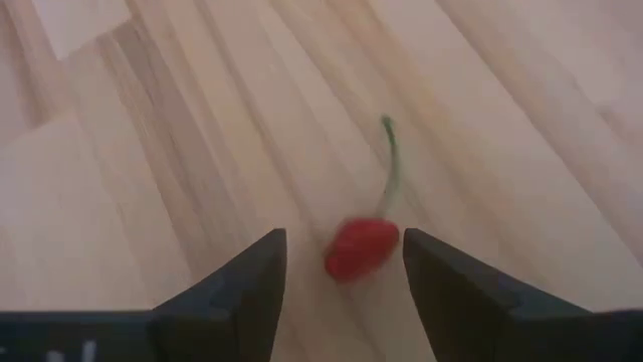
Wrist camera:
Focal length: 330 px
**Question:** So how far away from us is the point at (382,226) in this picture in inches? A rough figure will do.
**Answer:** about 5 inches

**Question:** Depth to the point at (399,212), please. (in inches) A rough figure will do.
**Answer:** about 5 inches

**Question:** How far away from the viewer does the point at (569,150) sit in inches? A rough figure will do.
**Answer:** about 5 inches

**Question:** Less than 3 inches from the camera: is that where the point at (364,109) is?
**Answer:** no

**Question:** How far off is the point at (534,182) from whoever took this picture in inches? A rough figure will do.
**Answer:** about 5 inches

